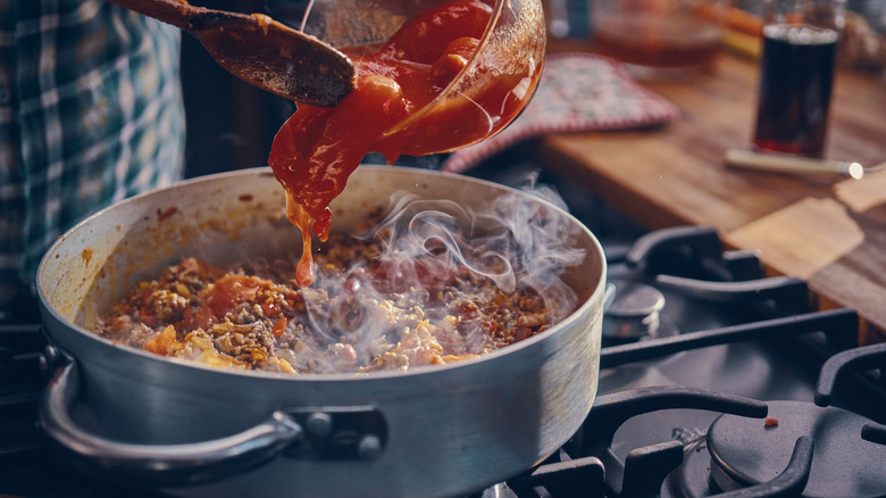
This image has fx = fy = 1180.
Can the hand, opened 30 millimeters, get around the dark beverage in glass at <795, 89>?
No

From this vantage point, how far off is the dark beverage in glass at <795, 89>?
868 millimeters

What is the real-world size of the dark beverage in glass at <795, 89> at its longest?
95 millimeters

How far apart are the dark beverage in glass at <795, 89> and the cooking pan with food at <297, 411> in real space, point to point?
532 millimeters

